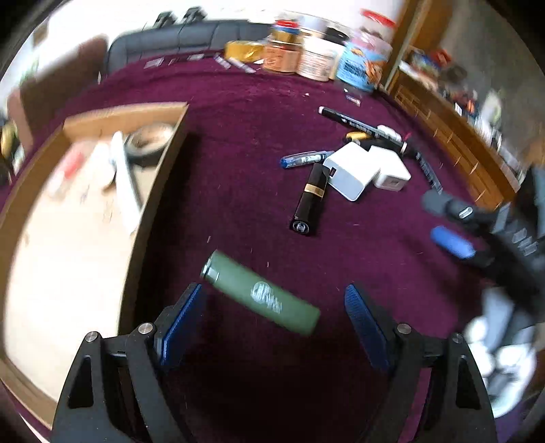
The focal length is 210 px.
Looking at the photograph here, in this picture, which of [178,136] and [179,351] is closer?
[179,351]

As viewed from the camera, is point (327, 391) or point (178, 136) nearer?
point (327, 391)

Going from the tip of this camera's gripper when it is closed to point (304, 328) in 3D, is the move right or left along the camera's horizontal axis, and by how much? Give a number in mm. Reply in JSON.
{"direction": "right", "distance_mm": 19}

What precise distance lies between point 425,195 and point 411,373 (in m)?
0.13

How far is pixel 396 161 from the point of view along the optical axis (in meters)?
0.22

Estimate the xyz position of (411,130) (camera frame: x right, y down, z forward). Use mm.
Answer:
(304, -219, 348)

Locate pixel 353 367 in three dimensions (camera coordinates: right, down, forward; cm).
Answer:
(5.5, 9.4, 11.3)

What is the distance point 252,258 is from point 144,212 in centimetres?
7.9

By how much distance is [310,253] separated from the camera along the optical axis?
155 mm

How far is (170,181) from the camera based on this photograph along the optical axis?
0.17 meters

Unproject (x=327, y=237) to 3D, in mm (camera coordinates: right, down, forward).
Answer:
(43, 6, 165)

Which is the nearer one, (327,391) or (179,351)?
(179,351)

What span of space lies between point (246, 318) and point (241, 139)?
179 millimetres

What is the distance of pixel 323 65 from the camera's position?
0.35 meters

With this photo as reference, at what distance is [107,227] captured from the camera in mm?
129

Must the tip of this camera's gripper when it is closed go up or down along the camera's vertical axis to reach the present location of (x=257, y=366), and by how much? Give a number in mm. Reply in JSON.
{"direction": "down", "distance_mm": 47}

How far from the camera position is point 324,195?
0.19 metres

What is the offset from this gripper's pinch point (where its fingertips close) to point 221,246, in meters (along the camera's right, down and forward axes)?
(-0.037, -0.023, 0.013)

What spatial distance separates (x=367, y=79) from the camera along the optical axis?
0.34 metres

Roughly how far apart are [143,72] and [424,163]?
0.60 m

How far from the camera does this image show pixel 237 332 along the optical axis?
116 millimetres

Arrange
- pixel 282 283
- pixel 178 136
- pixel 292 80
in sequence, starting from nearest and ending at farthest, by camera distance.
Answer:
pixel 282 283 → pixel 178 136 → pixel 292 80

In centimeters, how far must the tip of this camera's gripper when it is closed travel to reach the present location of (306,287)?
2.6

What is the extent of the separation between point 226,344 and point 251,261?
2.30 inches

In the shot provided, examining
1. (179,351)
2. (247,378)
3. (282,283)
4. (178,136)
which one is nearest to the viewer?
(179,351)

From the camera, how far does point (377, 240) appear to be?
6.85 inches

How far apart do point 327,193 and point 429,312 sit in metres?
0.15
